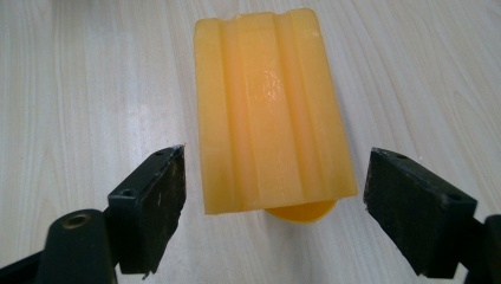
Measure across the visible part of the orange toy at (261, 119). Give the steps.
Actual span ≈ 7.0 cm
Endpoints: (198, 125), (340, 112)
Span in pixels = √((340 - 198)² + (125 - 112)²) = 143 px
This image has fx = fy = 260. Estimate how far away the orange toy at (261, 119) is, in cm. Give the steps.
Distance from the camera = focal length · actual span / span in pixels = 260 · 7.0 / 143 = 12.7 cm
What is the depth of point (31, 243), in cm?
19.5
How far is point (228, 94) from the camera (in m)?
0.130
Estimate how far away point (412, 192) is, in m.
0.073
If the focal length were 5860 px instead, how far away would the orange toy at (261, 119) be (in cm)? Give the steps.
Distance from the camera = focal length · actual span / span in pixels = 5860 · 7.0 / 143 = 286.9 cm
